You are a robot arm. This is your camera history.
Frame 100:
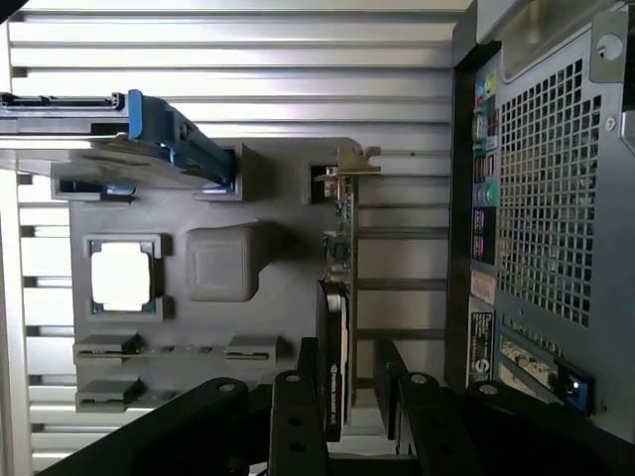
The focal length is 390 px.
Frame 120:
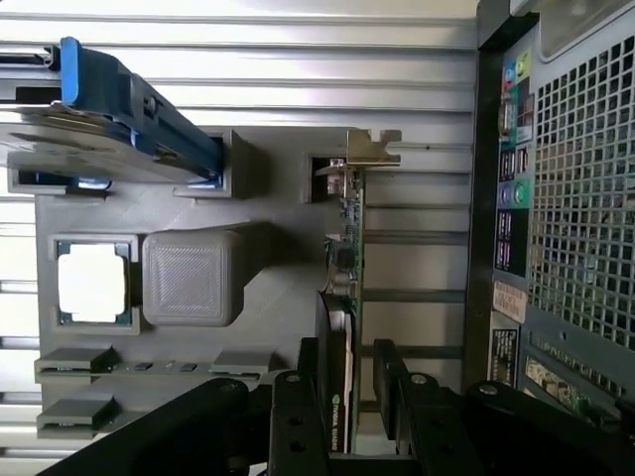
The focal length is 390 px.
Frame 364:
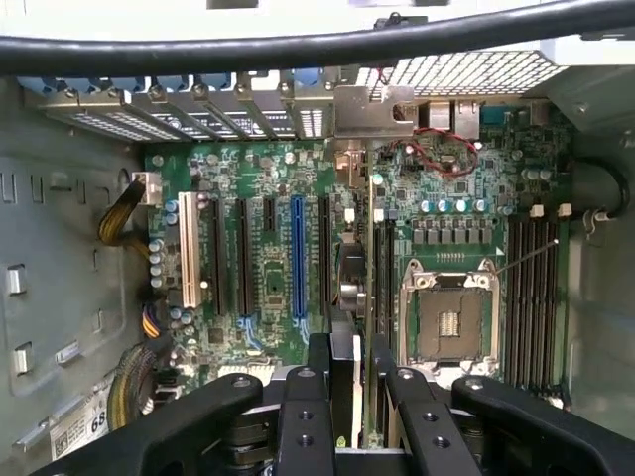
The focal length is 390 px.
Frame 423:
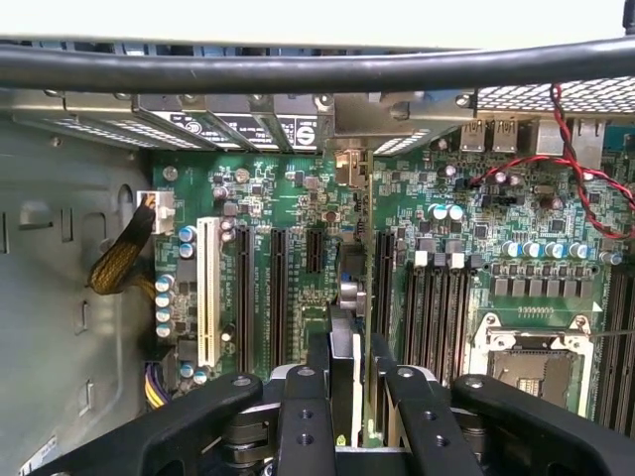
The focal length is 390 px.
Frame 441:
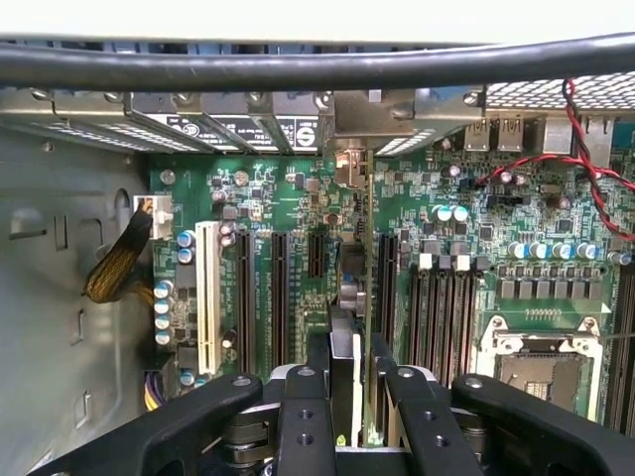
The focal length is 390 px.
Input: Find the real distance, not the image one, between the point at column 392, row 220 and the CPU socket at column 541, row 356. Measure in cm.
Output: 12.2
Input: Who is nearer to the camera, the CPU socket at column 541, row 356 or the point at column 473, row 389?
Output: point at column 473, row 389
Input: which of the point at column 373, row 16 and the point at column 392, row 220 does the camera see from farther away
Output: point at column 392, row 220
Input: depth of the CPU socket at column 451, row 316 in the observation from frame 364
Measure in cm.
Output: 30.0
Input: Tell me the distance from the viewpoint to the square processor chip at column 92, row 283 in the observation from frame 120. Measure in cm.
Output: 24.5
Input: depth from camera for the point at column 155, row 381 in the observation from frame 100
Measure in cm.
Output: 30.0
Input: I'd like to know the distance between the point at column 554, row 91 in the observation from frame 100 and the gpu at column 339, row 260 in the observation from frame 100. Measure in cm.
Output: 13.4
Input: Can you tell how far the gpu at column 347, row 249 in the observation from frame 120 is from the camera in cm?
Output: 19.0
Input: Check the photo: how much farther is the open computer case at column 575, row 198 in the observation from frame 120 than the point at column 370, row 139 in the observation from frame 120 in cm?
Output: 3.4
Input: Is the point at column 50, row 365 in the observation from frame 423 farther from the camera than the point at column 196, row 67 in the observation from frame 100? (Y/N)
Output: N.
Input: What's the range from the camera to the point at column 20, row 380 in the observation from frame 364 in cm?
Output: 18.3
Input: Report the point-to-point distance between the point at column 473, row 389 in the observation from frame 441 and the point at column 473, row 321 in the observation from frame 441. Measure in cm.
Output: 13.7
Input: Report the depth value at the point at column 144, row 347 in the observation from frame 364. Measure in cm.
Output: 23.7
